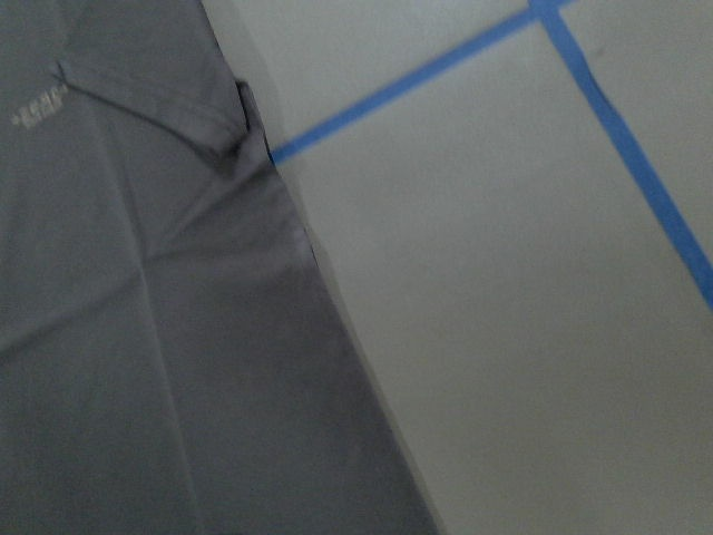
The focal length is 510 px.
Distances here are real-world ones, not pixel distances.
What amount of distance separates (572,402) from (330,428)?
0.415ft

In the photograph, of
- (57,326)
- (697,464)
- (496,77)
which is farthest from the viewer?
(57,326)

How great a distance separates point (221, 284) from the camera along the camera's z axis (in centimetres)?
31.1

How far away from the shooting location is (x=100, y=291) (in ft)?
1.106

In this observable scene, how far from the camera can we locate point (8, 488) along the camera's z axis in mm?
347

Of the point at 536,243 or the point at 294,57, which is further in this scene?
the point at 294,57

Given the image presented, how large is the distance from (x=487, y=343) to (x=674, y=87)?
0.151 m

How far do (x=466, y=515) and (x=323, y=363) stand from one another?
0.107 m

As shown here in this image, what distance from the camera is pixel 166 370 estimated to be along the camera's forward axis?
31.8cm

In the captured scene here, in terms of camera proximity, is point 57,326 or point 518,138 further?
point 57,326

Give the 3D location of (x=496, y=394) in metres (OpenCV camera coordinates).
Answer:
(0.070, 0.064, 0.259)

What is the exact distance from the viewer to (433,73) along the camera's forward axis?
0.913 feet

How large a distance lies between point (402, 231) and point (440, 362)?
7.2 centimetres

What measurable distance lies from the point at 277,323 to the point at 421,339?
8.5 cm

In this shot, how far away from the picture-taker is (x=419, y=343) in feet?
0.896

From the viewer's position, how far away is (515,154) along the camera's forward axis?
0.260 meters

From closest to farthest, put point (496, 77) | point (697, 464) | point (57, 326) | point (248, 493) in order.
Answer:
point (697, 464)
point (496, 77)
point (248, 493)
point (57, 326)

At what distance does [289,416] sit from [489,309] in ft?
0.418

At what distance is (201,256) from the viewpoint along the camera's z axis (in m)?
0.317

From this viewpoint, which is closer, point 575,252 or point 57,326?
point 575,252

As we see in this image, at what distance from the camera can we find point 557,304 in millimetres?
253

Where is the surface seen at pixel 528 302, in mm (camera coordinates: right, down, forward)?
(85, 18, 256)

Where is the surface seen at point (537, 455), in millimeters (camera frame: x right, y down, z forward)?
(88, 92, 251)
